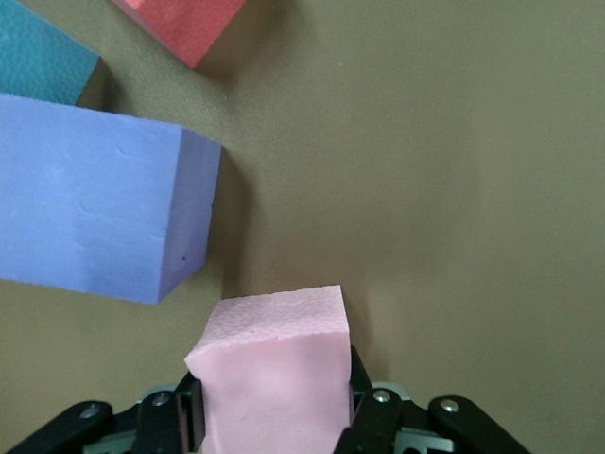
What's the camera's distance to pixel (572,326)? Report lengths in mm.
181
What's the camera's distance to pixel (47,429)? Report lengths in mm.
98
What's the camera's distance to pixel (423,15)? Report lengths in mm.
164
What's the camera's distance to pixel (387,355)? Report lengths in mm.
184
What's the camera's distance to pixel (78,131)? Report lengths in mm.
114
